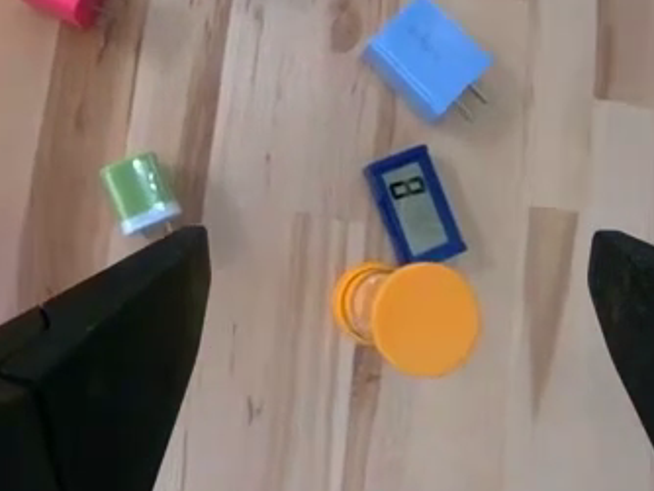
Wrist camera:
I need to line up with the upright orange sand timer at pixel (418, 313). How far sideways? Round it.

right 0.02 m

Robot, how far forward along the gripper's axis is the upright orange sand timer at pixel (418, 313) from your fingertips? Round it.

around 0.12 m

